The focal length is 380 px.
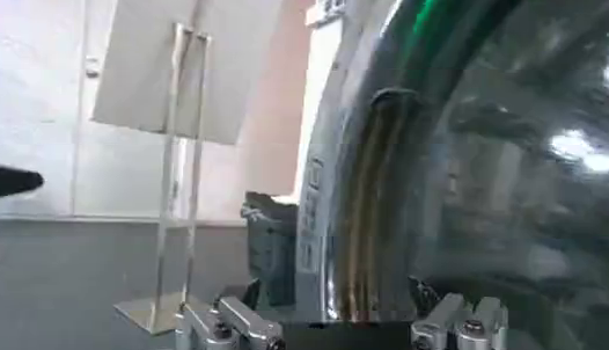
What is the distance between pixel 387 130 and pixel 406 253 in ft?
0.32

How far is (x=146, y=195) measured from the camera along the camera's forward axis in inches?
130.74

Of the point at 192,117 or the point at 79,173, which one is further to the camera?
the point at 79,173

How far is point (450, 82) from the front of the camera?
0.27 metres

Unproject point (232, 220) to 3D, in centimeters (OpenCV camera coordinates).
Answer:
(-64.5, 41.2, 344.4)

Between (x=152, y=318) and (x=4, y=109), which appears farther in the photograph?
(x=4, y=109)

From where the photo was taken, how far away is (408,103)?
0.900ft

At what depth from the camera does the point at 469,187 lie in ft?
0.88

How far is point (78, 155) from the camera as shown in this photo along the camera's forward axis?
3028 millimetres

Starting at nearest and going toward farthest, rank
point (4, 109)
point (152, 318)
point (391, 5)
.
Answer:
1. point (391, 5)
2. point (152, 318)
3. point (4, 109)

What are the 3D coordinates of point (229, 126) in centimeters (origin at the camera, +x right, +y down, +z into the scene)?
(-29.9, -19.1, 157.2)

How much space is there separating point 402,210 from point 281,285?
1.27m

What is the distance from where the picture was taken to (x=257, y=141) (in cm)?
351.5

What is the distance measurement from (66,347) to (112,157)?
2332 millimetres

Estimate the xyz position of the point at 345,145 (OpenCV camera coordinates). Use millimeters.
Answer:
(31, -21, 284)

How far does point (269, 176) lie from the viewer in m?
3.58

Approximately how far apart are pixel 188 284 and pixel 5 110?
227.1cm

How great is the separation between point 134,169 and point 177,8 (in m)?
2.24

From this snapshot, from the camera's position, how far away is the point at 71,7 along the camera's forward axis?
296.0 centimetres

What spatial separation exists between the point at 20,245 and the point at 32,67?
1.40 meters

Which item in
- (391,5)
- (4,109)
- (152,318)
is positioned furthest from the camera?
(4,109)

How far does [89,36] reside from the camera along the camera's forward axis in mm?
3046

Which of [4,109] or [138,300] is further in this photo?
[4,109]
